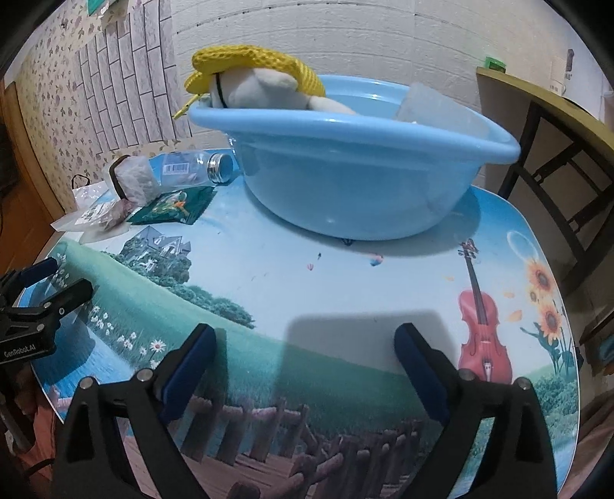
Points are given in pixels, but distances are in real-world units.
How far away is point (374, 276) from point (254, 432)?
0.366 ft

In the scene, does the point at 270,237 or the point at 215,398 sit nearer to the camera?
the point at 215,398

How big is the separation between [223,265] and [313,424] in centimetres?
11.2

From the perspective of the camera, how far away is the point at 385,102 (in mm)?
228

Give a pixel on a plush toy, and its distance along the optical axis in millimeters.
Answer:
(261, 86), 92 millimeters

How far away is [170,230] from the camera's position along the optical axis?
17.8 centimetres

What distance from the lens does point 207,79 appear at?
103 millimetres

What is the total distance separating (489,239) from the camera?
168mm

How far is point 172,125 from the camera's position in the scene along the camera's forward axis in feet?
2.10

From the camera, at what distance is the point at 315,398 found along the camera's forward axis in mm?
96

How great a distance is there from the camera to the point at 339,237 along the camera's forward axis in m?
0.15

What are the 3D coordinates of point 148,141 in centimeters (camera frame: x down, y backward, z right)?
(-46.3, -69.4, -61.9)

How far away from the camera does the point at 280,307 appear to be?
13.0cm

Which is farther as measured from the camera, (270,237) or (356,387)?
(270,237)

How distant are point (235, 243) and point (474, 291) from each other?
0.18 meters

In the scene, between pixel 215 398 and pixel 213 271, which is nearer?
pixel 215 398

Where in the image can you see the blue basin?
(357, 173)

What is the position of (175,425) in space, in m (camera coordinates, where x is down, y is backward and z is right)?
(0.082, -0.081, -0.064)

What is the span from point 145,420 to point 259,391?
61mm
